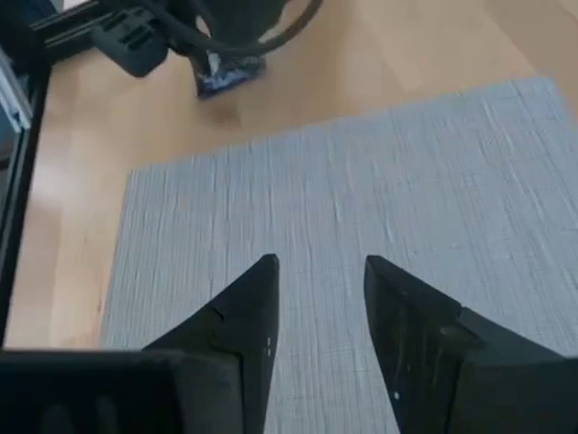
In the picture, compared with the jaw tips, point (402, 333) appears lower.
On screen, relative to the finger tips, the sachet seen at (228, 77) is higher.
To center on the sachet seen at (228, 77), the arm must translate left.
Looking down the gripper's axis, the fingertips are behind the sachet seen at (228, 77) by 12 inches.
